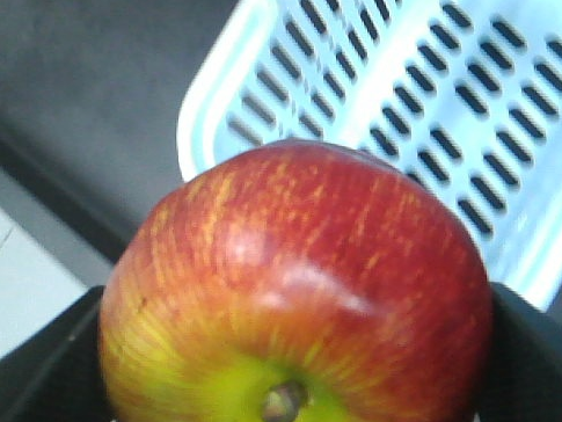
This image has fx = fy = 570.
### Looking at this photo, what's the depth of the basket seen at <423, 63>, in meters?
0.408 m

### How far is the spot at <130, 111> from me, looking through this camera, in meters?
0.502 m

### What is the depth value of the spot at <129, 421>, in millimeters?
84 mm

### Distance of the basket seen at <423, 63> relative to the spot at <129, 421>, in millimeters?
372 mm

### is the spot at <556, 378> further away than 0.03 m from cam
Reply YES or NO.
YES

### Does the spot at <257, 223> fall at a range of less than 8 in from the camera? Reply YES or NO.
YES

